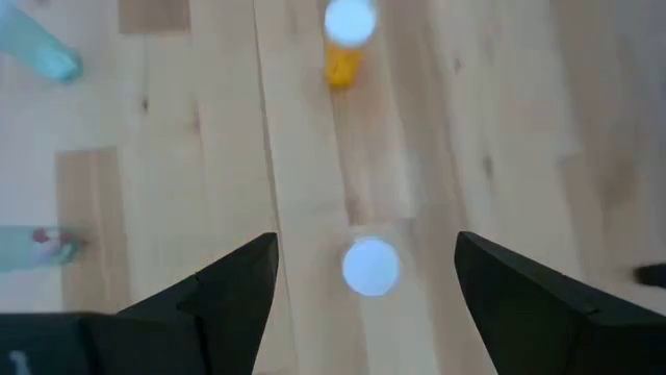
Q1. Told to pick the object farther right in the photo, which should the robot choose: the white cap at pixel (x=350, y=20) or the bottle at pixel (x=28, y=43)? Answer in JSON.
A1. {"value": "the white cap"}

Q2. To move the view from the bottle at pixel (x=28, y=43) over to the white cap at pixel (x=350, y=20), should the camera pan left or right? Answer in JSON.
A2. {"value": "right"}

